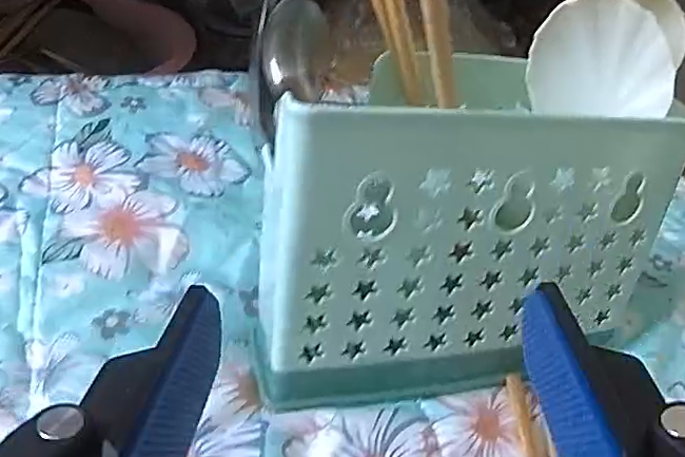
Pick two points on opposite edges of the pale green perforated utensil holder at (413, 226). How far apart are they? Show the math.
True size: about 15.7 cm
Edge pixels: (480, 56), (480, 384)
Apparent size = 384 - 56 = 328 px
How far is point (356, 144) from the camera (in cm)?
21.9
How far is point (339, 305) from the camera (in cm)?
25.3
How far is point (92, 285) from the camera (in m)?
0.287
